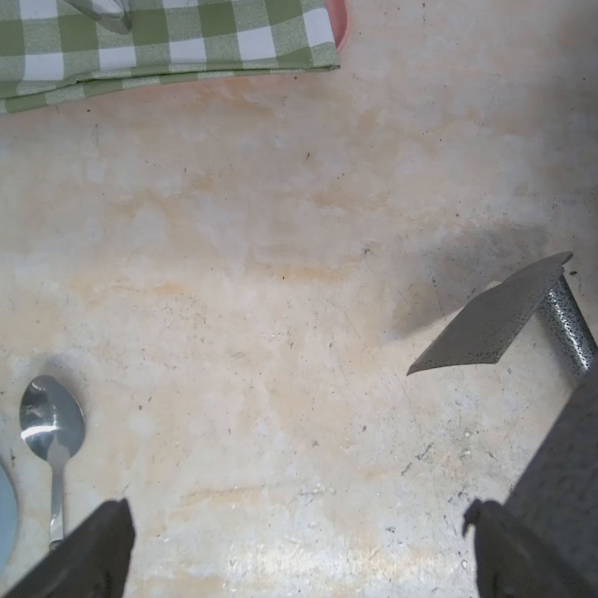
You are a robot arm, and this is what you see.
1. A box must be placed so both the spoon at (50, 414) and the grey shaft at (558, 309) are to its left in the image. Which one should it sit just beside, the spoon at (50, 414) or the grey shaft at (558, 309)?
[A] the spoon
[B] the grey shaft
[B] the grey shaft
2. If a wiper moved leftward across the whole photo, which would it pass later, the grey shaft at (558, 309) or the spoon at (50, 414)?
[A] the spoon
[B] the grey shaft
[A] the spoon
3. Reading the image from its top edge downward, does the grey shaft at (558, 309) come after the spoon at (50, 414)?
[A] yes
[B] no
[B] no
